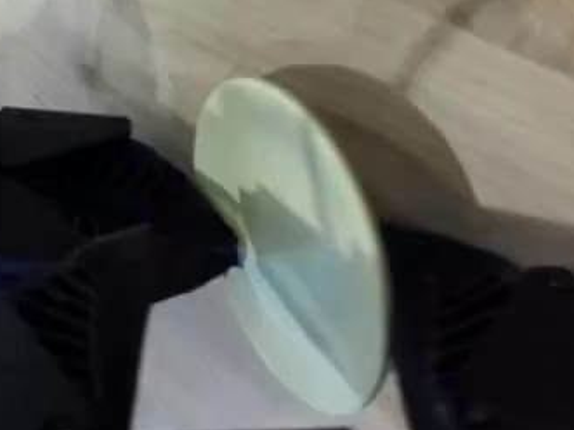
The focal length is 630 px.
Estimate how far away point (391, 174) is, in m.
0.205
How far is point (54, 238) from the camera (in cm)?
20.1
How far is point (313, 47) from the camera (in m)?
0.210
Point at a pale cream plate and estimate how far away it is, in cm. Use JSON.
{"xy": [276, 179], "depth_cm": 20.6}
